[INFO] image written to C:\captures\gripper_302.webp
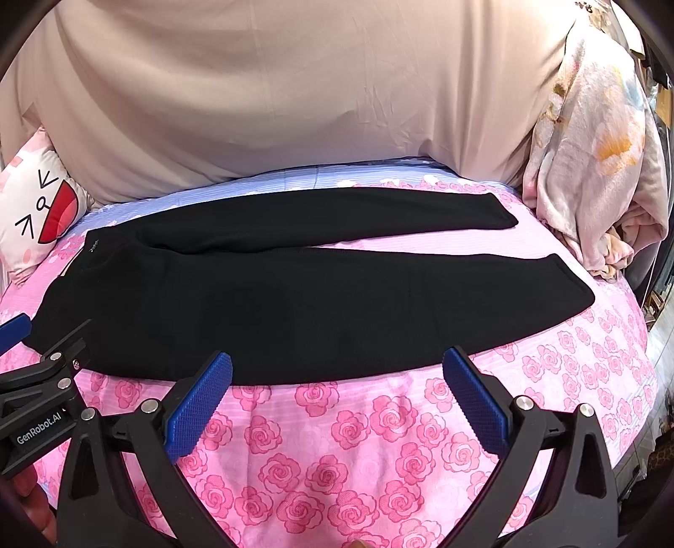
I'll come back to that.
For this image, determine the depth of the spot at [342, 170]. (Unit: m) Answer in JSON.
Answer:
{"result_m": 0.554}
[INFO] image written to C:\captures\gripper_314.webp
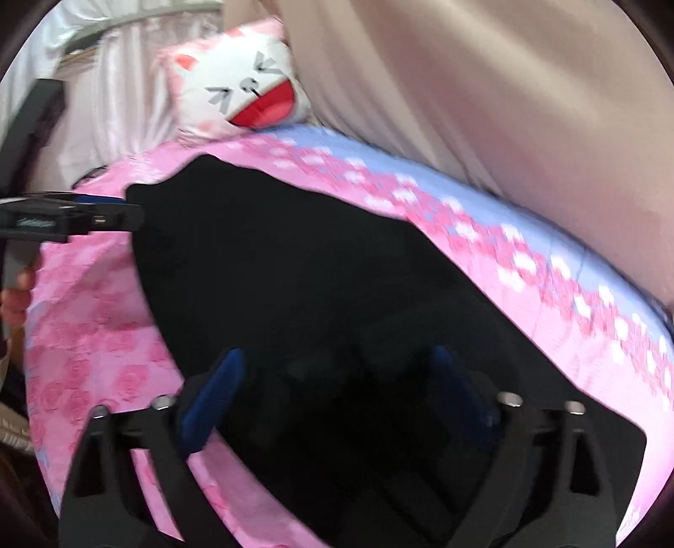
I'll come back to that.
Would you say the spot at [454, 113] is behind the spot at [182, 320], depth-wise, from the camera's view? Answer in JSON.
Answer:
{"result": true}
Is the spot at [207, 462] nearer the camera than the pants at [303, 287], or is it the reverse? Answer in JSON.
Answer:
{"result": "spot at [207, 462]"}
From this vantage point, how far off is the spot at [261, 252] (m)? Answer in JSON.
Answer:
{"result_m": 0.215}
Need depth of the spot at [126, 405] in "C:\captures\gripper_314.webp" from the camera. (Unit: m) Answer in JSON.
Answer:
{"result_m": 0.123}
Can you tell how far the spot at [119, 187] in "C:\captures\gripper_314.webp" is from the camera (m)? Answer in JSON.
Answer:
{"result_m": 0.356}
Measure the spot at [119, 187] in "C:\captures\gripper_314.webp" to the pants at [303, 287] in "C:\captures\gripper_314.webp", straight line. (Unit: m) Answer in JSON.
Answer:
{"result_m": 0.469}
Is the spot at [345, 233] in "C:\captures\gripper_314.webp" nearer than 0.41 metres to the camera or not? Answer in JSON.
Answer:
{"result": true}
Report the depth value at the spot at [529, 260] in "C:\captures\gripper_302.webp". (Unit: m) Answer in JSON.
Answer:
{"result_m": 0.326}
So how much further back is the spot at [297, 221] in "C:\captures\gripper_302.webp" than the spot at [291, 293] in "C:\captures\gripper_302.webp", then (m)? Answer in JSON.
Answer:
{"result_m": 0.103}
